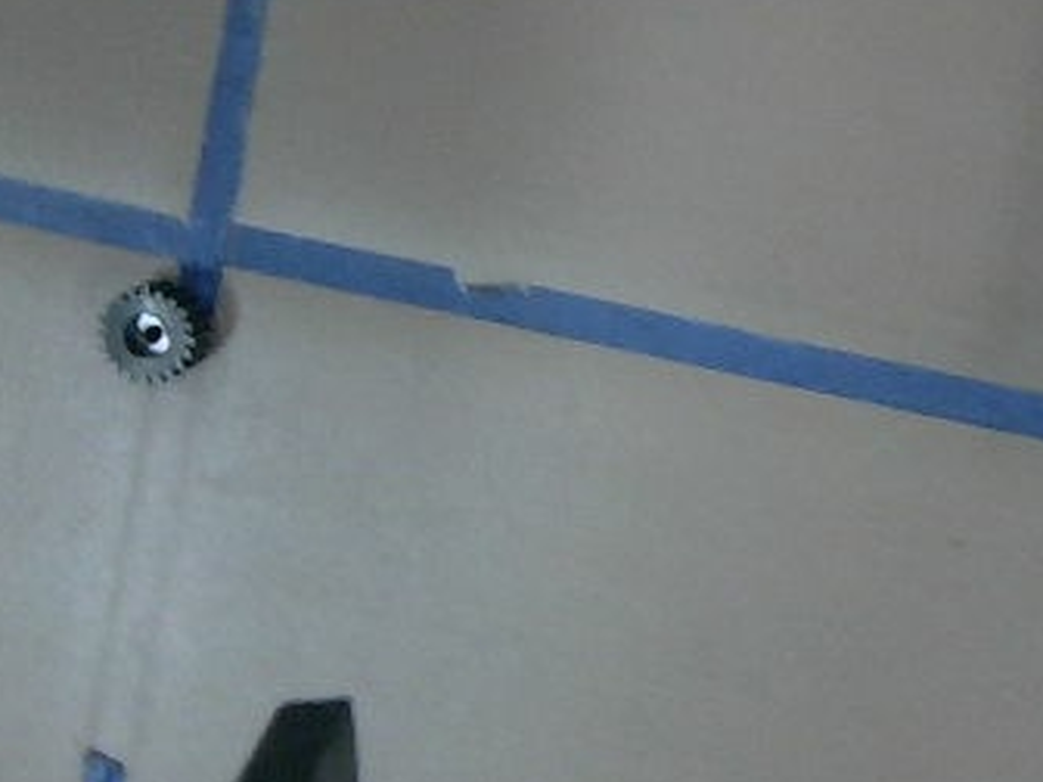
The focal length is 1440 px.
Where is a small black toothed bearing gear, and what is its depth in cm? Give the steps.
Position in the image: (159, 321)
Edge pixels: (114, 358), (199, 302)
Size in pixels = √((199 − 114)² + (358 − 302)²) = 102 px
True size ≈ 2.3 cm
Depth = focal length × true size ÷ size in pixels = 1440 × 2.3 ÷ 102 = 32.5 cm
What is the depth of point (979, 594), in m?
0.309
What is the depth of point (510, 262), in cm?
30.7
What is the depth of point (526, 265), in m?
0.307
